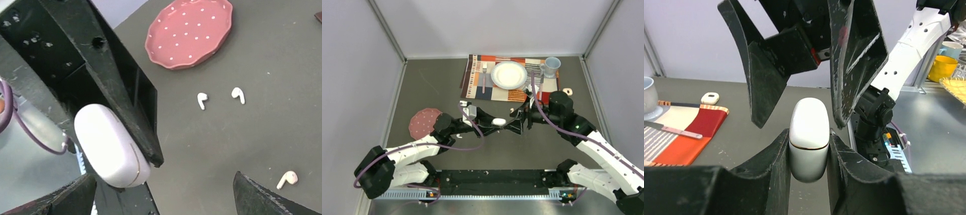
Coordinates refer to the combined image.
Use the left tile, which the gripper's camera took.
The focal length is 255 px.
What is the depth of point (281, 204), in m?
0.098
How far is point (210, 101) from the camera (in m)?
0.468
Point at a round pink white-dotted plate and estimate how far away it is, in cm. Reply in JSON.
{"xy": [190, 27], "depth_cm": 54.4}
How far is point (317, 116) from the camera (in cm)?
37.5
